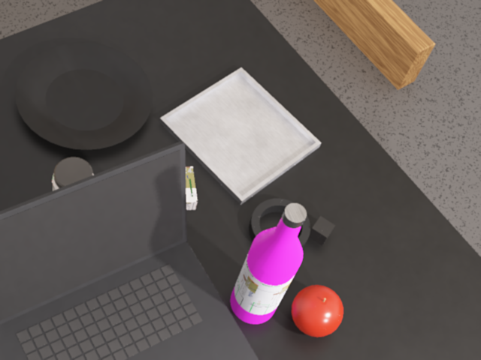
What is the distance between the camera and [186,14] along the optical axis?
1.627 meters

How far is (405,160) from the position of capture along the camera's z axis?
258.6cm

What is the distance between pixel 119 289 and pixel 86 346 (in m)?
0.107

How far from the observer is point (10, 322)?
121.4 cm

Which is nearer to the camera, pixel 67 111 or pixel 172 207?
pixel 172 207

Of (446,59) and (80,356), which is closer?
(80,356)

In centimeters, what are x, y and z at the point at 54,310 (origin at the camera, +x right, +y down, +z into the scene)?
(-28.7, 20.3, 123.6)

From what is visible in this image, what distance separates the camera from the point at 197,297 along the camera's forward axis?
1.290 meters

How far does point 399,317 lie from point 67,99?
706mm

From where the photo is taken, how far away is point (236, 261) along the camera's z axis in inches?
53.15

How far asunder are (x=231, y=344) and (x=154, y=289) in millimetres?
151

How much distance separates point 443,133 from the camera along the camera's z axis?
2673 millimetres

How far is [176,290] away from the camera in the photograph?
1.289 meters

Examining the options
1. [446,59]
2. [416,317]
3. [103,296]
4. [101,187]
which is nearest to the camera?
[101,187]

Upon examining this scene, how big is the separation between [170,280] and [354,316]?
0.313 meters

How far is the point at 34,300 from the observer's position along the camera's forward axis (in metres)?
1.219

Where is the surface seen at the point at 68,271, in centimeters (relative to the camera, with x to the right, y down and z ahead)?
(-26.2, 13.9, 122.0)
